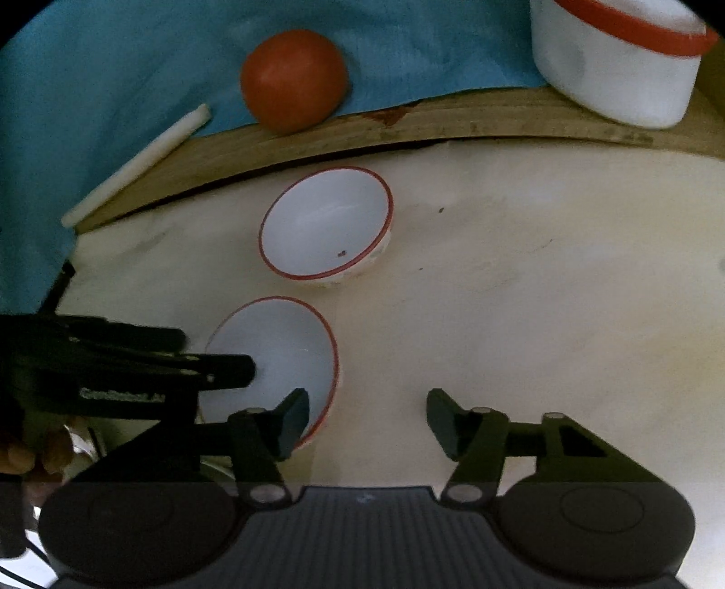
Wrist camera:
Looking through the camera, pixel (x=494, y=137) is about 20.0 cm away.
Looking through the camera, pixel (x=327, y=228) is about 23.3 cm away.
Pixel (x=185, y=277) and pixel (x=481, y=328) differ in depth, and the closer of them is pixel (x=481, y=328).
As far as I can tell, pixel (x=477, y=370) is 16.3 cm from the camera.
Pixel (x=581, y=78) sits 12.2 cm from the camera.
In this image, the depth of pixel (x=281, y=85) is roughly 16.3 cm.
A straight line from pixel (x=477, y=370) to pixel (x=327, y=228) would be 14.2 cm long.
